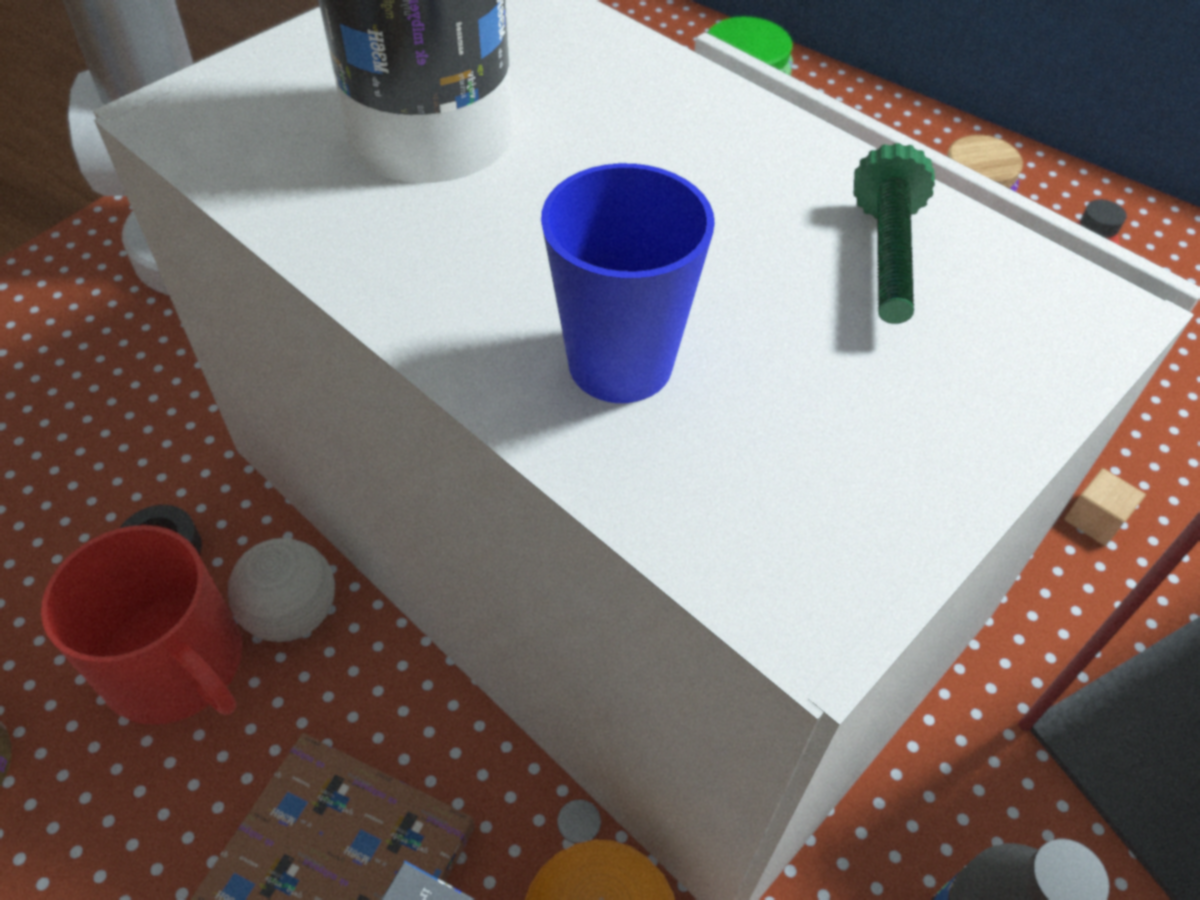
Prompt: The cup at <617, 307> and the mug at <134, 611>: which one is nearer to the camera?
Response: The cup

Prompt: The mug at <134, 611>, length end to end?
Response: 126 mm

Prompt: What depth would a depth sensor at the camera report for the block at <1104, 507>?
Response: 724 mm

